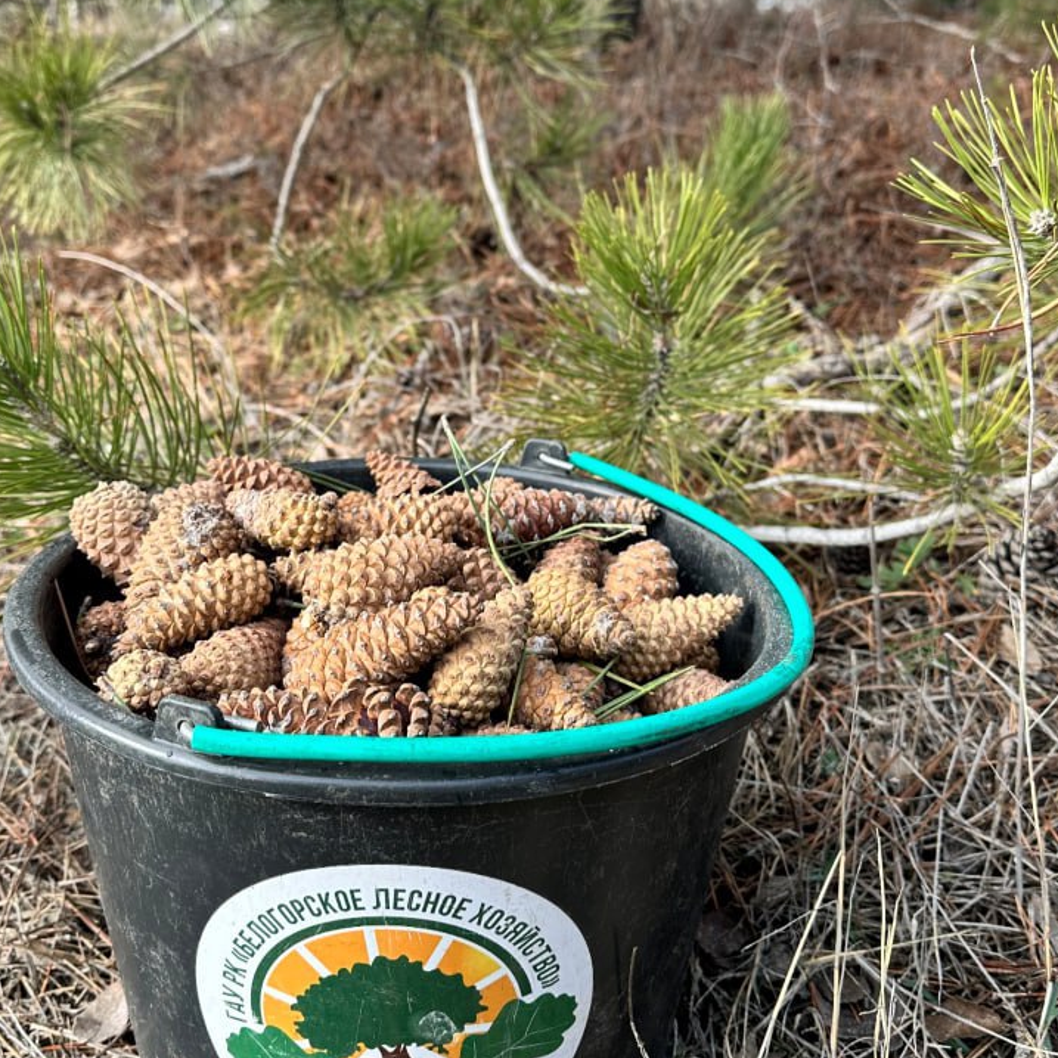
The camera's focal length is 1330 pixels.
The real-world distance between the bucket label sticker seen at x=393, y=1010 and the black plastic bucket seen at x=408, y=914 is approximately 4.2 centimeters.
Measured from the camera, the point at x=409, y=931 is 47.1 centimeters away.
distance from the pine cone seen at x=379, y=642 to the bucket rim seen at x=548, y=744 is roughly 10.0 centimeters
A string stretched from the point at x=894, y=1004 to the point at x=409, y=931 would measure 25.5 centimeters.
